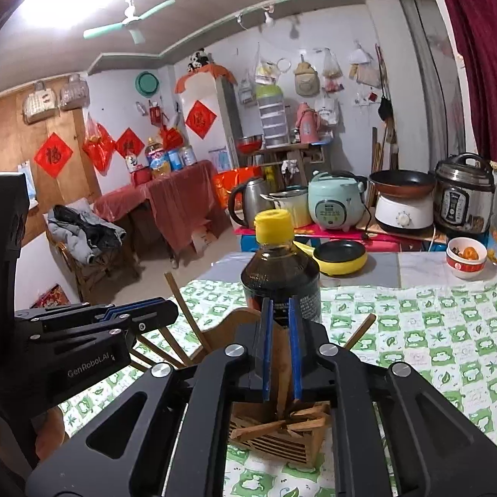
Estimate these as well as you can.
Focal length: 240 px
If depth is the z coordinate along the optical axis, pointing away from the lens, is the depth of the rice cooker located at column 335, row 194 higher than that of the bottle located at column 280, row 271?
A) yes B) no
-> A
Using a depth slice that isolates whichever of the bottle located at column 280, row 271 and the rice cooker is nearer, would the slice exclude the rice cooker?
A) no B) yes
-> B
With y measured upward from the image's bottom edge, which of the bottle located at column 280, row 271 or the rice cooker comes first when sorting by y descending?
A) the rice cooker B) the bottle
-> A
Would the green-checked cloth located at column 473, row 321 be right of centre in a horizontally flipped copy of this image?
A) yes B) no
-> B
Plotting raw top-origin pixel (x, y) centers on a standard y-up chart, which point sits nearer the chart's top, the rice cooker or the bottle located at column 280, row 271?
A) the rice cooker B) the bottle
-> B
